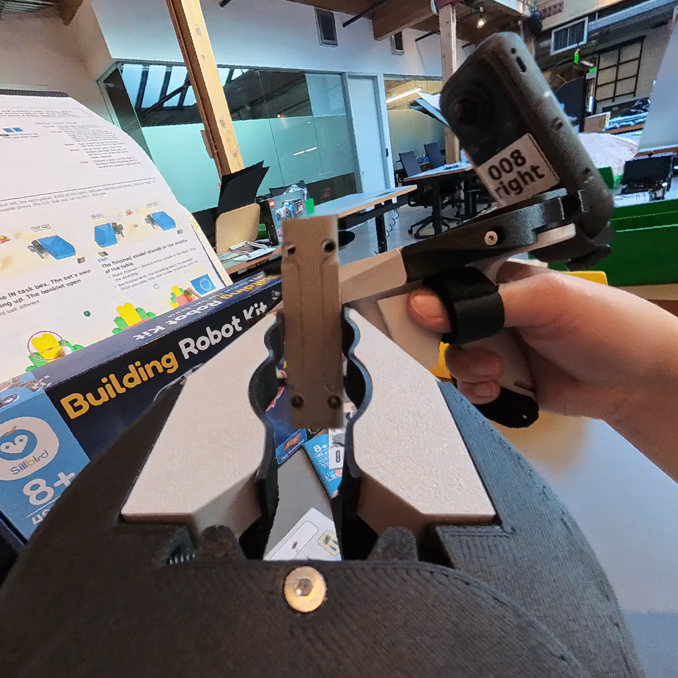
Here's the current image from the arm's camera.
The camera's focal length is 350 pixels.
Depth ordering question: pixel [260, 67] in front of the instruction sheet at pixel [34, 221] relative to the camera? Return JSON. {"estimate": false}
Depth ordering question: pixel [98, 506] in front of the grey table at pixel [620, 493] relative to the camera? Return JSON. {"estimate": true}
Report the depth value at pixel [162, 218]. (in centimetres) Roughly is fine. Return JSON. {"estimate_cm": 45}
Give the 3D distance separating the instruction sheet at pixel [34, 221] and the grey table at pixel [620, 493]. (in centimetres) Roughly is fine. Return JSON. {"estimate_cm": 63}
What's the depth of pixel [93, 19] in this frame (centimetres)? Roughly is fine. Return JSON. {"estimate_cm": 318}
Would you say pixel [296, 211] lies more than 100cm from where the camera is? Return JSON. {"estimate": true}
